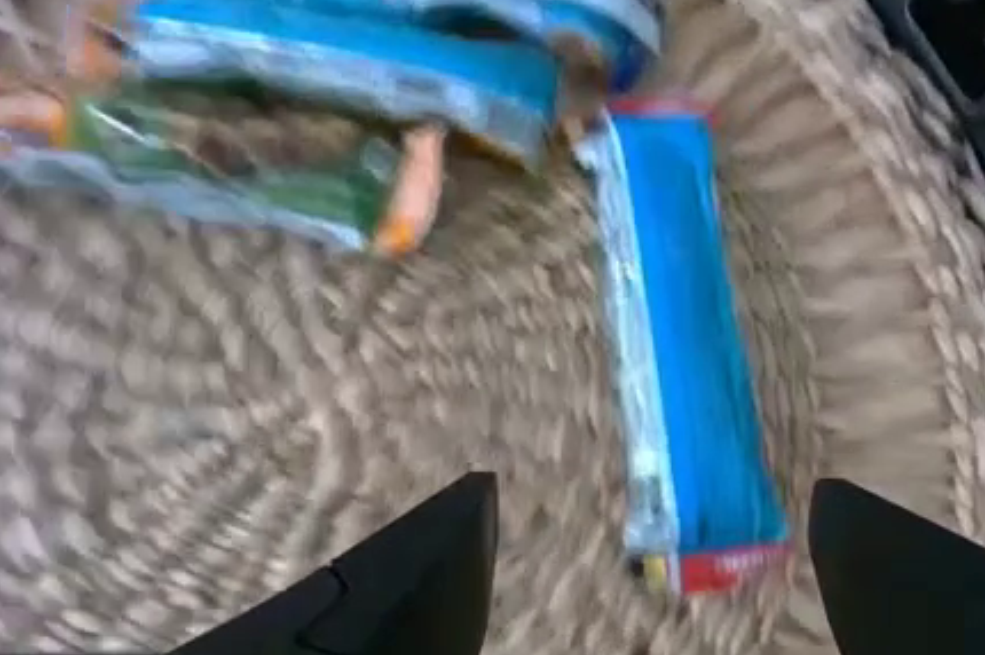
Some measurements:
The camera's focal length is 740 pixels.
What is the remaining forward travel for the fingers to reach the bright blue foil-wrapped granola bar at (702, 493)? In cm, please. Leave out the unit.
5.6
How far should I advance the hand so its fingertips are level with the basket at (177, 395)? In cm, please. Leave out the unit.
8.0
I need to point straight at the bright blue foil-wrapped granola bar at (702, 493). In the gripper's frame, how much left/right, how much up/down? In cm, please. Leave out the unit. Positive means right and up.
+1.3, -2.6
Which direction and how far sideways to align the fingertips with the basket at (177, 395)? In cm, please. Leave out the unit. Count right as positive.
-11.9
